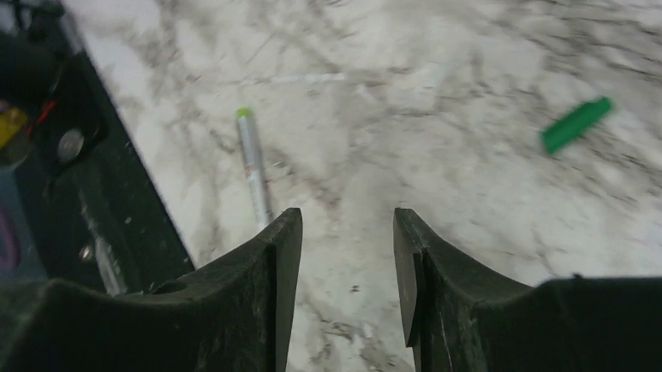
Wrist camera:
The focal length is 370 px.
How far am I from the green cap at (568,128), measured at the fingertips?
13.4 cm
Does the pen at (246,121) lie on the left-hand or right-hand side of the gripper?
left
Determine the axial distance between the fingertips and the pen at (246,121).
12.5 cm
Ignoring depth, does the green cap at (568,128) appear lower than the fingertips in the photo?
no
